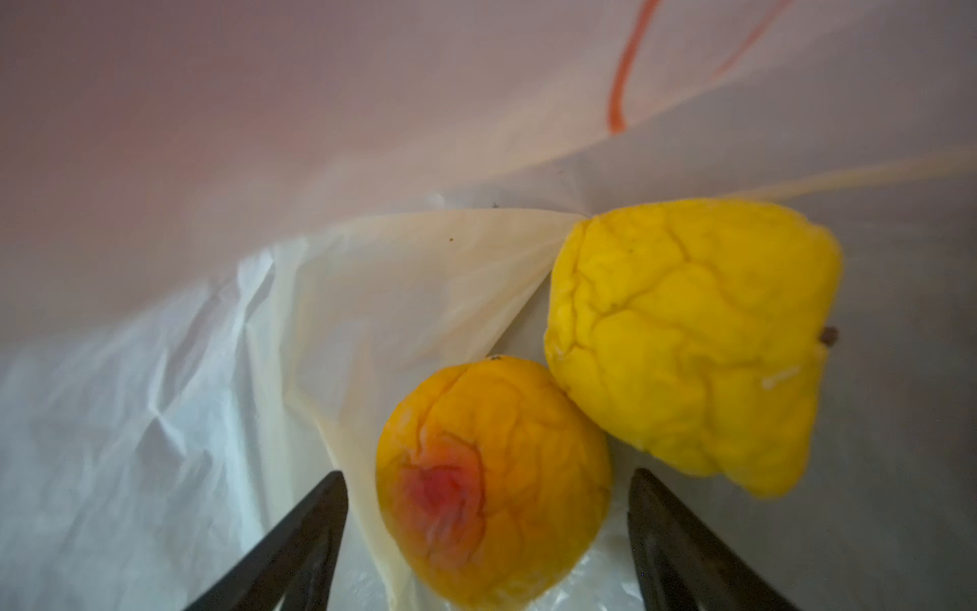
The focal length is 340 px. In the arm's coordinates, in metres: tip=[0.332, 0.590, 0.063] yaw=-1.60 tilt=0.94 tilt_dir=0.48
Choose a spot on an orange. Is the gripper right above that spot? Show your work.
Orange: at (508, 423)
Spot straight below the gripper: (484, 495)
Error right in the picture ≈ 0.016 m
Error up in the picture ≈ 0.017 m
Picture right, in the arm's axes = (cos(yaw), sin(yaw)) = (cos(-1.60), sin(-1.60)) = (-0.029, -1.000)
Picture up, in the arm's axes = (-sin(yaw), cos(yaw)) = (1.000, -0.029)
Move = error right × picture right + error up × picture up = 0.016 × (-0.029, -1.000) + 0.017 × (1.000, -0.029) = (0.017, -0.016) m
Target = tip + move = (0.332, 0.590) + (0.017, -0.016) = (0.349, 0.574) m
Length of the move = √(0.017² + (-0.016)²) = 0.023 m
Lined up (within 0.02 m)? 0.023 ≥ 0.02, so no
